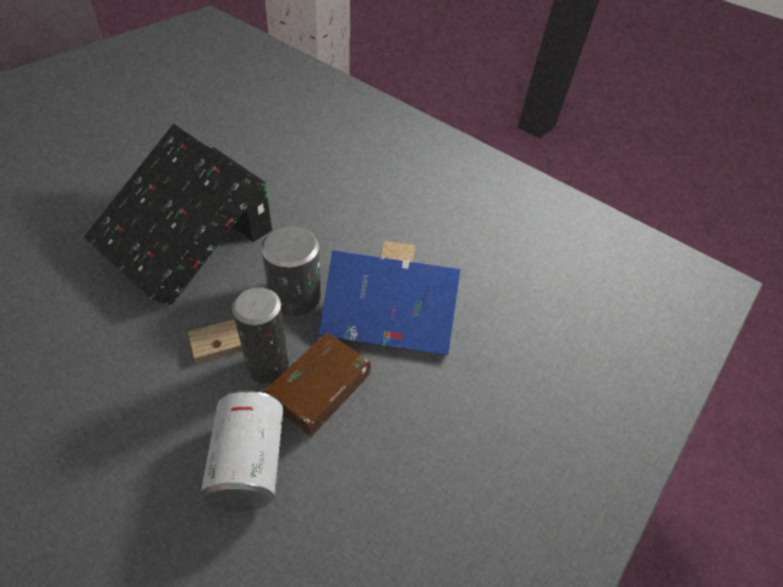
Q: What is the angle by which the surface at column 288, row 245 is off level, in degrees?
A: 0
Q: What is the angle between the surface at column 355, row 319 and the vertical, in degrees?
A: 53
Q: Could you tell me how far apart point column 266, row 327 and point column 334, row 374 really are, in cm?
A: 12
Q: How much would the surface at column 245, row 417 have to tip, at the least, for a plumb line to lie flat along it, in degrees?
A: 85
